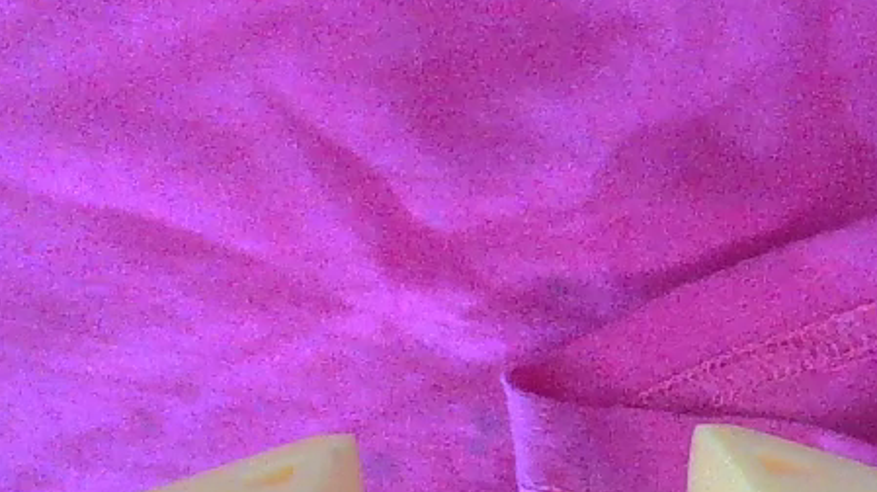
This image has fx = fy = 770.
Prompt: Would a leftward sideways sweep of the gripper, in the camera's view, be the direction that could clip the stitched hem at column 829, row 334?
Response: no

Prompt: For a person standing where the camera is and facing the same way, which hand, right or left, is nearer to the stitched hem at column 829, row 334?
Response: right

